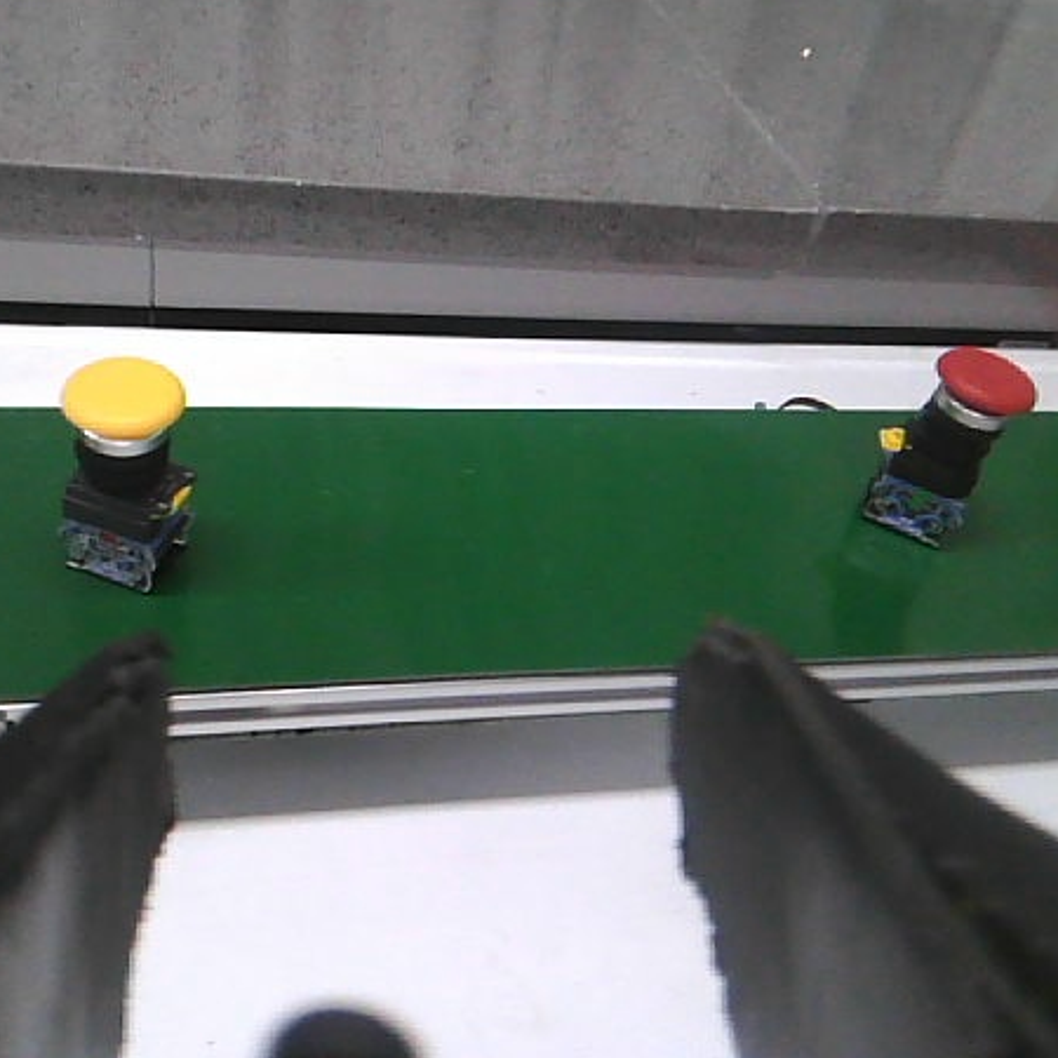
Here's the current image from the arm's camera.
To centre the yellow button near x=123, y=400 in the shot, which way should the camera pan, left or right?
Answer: left
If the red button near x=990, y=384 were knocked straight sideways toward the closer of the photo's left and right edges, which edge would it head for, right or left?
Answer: right
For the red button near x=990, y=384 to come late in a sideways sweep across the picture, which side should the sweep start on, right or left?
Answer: left
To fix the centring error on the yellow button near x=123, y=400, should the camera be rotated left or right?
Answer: left
